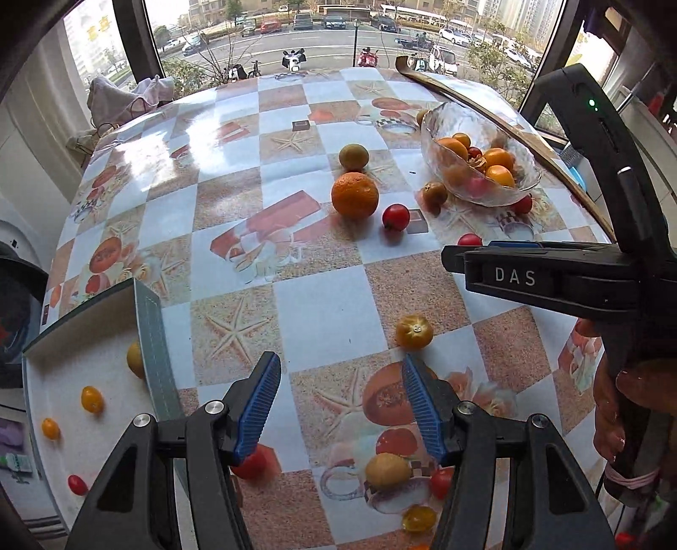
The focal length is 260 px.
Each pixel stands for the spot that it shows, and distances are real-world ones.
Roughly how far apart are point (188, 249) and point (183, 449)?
0.561ft

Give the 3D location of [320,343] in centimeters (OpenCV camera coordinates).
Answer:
(-1.3, 3.4, 16.4)

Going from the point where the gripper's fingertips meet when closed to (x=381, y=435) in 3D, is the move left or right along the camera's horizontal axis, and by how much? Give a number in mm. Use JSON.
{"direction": "right", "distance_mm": 25}

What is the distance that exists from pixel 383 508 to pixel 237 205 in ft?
0.846

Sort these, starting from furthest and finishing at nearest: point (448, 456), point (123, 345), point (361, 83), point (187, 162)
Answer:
point (361, 83) → point (187, 162) → point (123, 345) → point (448, 456)

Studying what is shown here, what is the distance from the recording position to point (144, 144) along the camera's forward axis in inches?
9.99

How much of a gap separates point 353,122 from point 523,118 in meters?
0.350

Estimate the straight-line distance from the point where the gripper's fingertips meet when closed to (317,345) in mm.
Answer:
36

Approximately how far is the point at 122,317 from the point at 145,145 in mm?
269

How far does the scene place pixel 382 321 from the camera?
0.171m

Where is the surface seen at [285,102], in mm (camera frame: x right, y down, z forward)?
(-74, -251, 279)

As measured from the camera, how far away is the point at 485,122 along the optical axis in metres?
0.214

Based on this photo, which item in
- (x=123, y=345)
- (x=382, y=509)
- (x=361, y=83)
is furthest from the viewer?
(x=361, y=83)

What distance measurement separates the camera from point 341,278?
0.183 m

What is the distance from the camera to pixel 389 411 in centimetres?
14.8

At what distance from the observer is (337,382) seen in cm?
15.5

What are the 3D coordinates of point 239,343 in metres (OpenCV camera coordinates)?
(-0.067, 0.036, 0.162)

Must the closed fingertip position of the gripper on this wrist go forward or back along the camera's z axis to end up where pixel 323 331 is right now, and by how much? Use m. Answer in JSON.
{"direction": "forward", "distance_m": 0.037}

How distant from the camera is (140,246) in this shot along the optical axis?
0.188 metres

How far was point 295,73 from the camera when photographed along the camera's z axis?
1.001 ft

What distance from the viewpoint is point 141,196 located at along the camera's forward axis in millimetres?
214

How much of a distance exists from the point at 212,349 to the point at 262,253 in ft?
0.260

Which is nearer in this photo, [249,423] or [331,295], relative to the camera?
[249,423]

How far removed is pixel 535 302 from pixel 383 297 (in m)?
0.108

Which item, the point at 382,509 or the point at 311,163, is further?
the point at 311,163

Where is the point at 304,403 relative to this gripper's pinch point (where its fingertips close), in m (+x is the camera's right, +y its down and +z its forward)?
(-0.023, 0.035, 0.018)

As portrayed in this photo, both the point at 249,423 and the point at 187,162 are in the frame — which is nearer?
the point at 249,423
